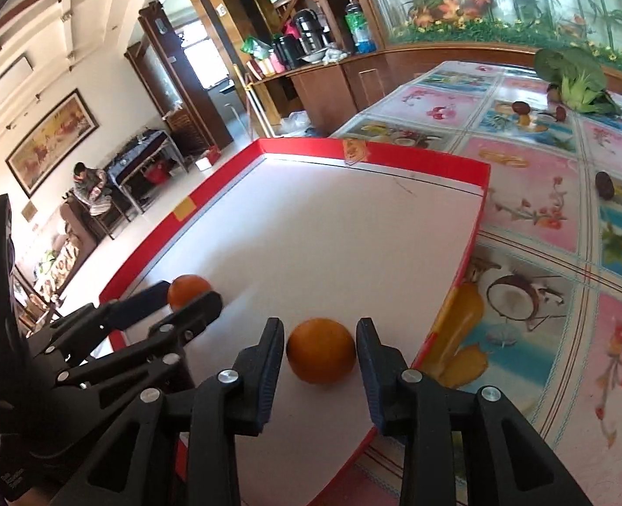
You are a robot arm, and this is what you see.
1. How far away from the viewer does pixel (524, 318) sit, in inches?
4.1 inches
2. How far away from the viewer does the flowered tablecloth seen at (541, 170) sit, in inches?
6.4 inches
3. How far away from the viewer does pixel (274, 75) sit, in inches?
58.9 inches
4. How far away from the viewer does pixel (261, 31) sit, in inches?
58.7 inches
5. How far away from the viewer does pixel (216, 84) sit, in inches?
153.4 inches
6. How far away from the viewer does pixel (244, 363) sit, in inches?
3.4 inches
